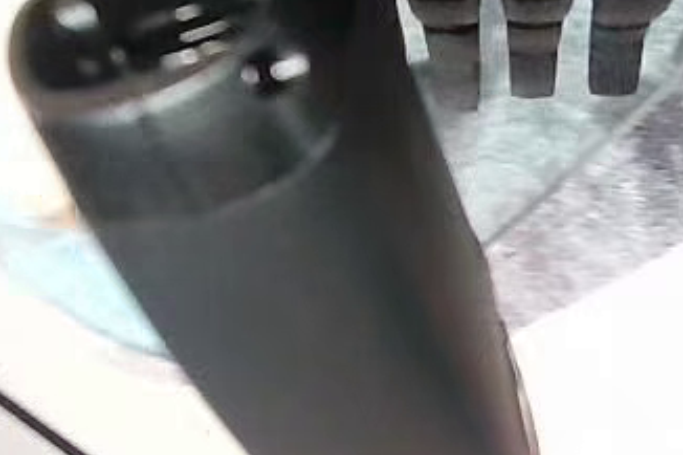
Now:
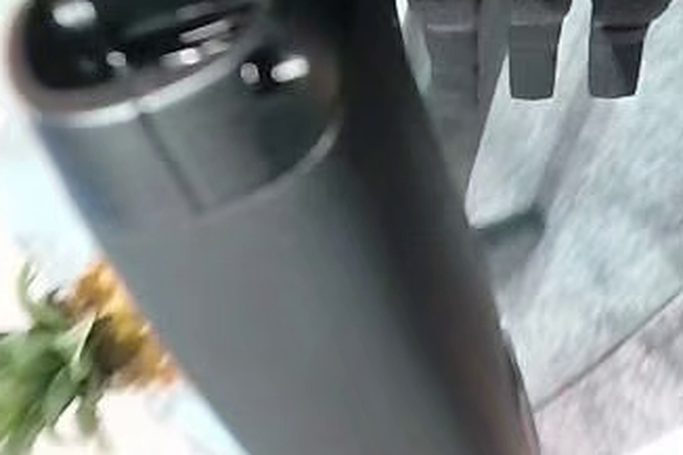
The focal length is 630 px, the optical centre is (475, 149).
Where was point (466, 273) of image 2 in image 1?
on the gripper
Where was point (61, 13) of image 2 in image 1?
on the gripper
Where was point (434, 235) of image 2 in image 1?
on the gripper
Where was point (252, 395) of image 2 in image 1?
on the gripper
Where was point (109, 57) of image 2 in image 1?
on the gripper
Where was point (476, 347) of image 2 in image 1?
on the gripper
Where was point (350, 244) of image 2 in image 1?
on the gripper
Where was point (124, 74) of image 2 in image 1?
on the gripper
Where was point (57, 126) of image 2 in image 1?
on the gripper
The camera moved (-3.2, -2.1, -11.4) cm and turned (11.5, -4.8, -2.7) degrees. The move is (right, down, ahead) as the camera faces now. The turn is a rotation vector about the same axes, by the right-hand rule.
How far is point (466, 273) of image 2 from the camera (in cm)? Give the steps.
Match in image 1: it moves with the camera, so can't triangulate
Depth by eye: about 7.3 cm
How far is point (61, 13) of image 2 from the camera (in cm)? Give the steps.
Match in image 1: it moves with the camera, so can't triangulate
Depth by eye: about 5.2 cm
